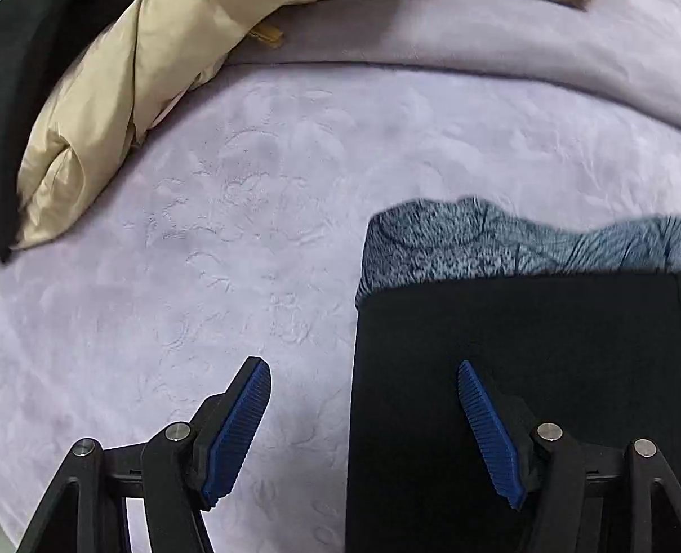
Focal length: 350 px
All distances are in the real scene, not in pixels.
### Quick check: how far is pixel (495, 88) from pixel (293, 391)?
~24.0 centimeters.

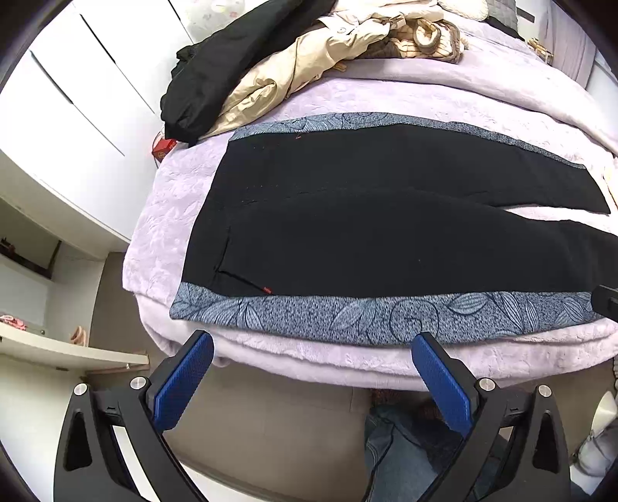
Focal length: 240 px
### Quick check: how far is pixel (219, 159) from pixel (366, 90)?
~32.2 centimeters.

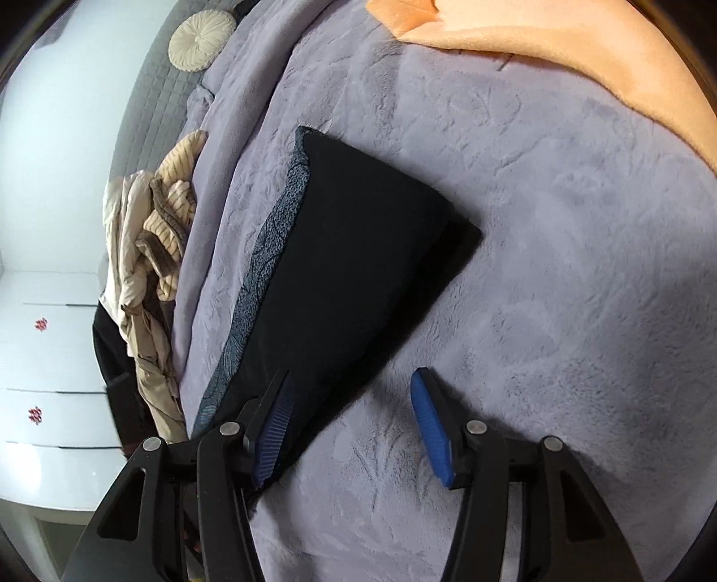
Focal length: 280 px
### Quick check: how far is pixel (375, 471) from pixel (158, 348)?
~63.1 centimeters.

